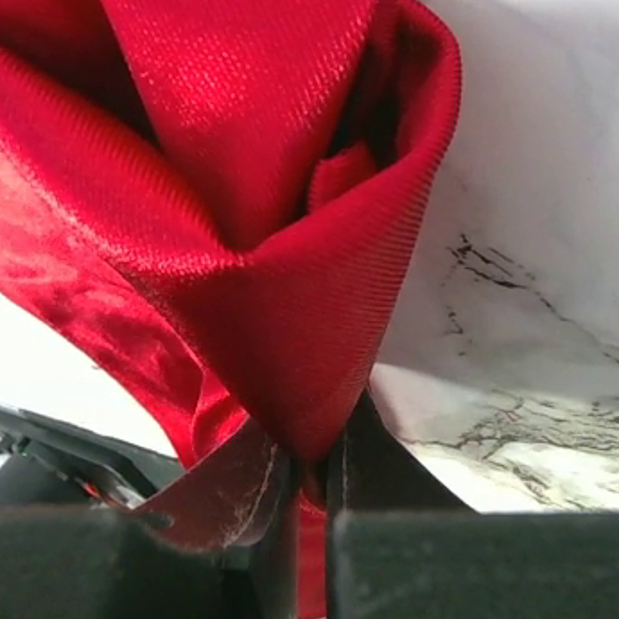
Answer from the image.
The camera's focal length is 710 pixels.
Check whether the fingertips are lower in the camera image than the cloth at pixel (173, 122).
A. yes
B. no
A.
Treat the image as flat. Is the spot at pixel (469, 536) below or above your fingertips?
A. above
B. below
B.
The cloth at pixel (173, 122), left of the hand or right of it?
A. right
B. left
B.
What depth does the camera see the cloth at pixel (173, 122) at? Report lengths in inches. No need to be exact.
3 inches.
